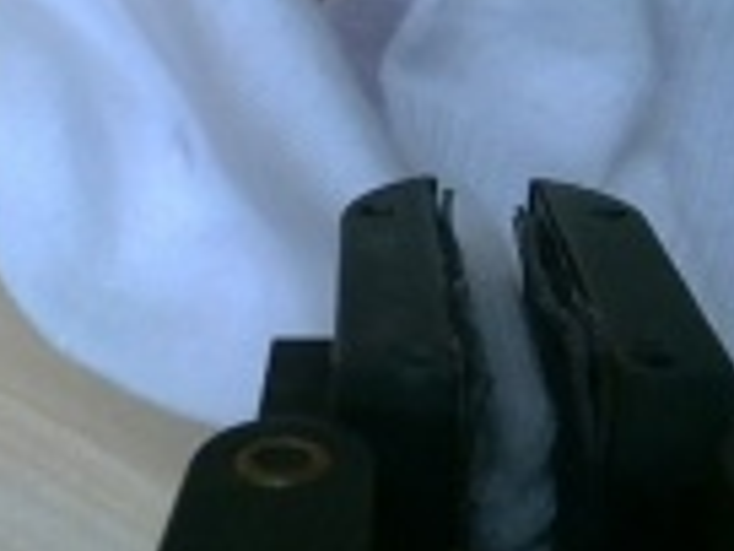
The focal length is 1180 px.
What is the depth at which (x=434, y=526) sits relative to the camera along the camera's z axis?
0.260 feet

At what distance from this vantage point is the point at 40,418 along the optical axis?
18.5cm

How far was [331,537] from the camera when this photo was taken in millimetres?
65

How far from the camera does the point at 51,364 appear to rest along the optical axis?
0.18 metres

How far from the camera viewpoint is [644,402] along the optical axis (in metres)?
0.07

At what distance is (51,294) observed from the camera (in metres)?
0.17

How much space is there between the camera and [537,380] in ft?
0.30

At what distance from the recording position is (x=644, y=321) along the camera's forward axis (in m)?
0.08

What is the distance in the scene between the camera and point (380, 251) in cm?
9.2
